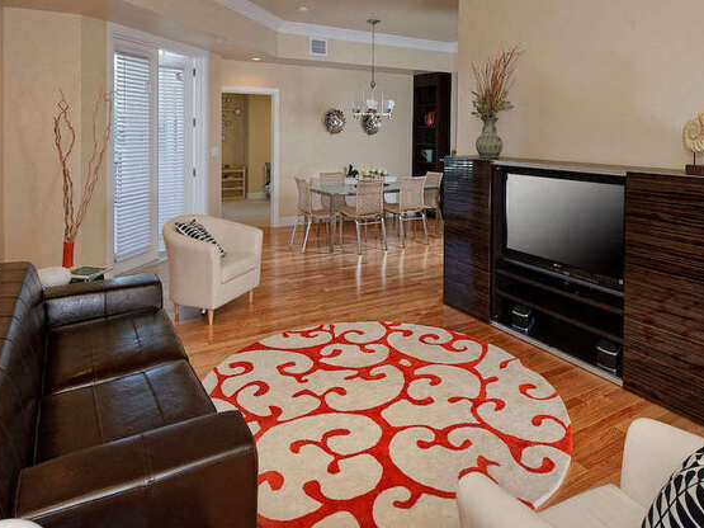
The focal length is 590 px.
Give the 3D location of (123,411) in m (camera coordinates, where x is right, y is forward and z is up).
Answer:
(-0.81, 2.11, -0.53)

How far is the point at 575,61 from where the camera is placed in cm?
401

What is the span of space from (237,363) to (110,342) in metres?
1.13

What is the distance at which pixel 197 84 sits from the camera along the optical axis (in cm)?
718

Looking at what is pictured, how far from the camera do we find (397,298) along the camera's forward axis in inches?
211

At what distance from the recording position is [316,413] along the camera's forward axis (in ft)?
10.2

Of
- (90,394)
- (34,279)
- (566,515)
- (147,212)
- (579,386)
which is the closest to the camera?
(566,515)

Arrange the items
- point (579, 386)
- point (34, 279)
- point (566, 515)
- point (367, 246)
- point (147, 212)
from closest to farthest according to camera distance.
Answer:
point (566, 515) < point (34, 279) < point (579, 386) < point (147, 212) < point (367, 246)

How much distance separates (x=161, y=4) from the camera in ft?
16.9

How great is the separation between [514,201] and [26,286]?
312cm

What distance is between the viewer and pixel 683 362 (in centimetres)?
308

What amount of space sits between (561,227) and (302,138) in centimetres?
616

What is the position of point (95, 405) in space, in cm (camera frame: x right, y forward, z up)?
(-94, 217, -52)

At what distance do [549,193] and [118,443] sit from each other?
316 cm

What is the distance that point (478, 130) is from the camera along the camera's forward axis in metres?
4.95

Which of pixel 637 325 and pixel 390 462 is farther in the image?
pixel 637 325

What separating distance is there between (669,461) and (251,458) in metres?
1.13

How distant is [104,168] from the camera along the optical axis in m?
5.64

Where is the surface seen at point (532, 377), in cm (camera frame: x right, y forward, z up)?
(110, 359, -69)

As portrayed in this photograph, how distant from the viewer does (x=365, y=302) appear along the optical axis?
5234mm

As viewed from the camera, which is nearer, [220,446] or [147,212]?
[220,446]

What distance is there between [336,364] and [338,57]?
20.2ft
